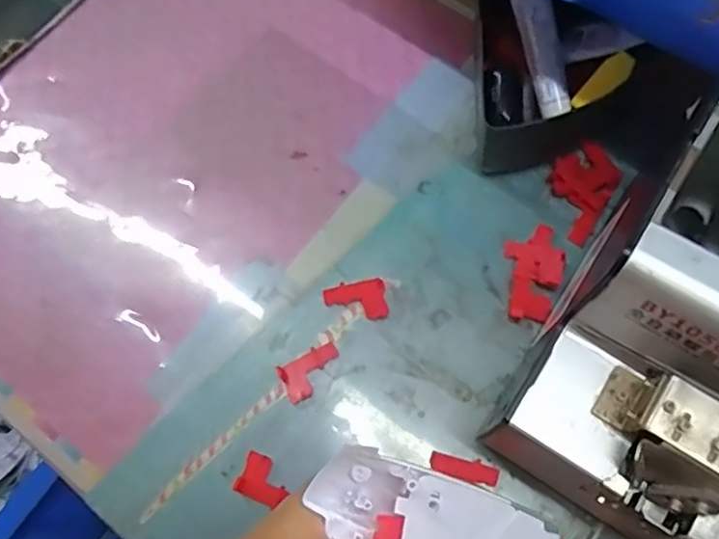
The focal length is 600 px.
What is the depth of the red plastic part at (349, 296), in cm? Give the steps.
Edges: (323, 301), (385, 293)
Physical size ≈ 3.8 cm
Apparent size = sqrt((385 - 323)^2 + (301 - 293)^2) = 63 px
Depth = focal length * physical size / apparent size = 600 * 3.8 / 63 = 36.2 cm
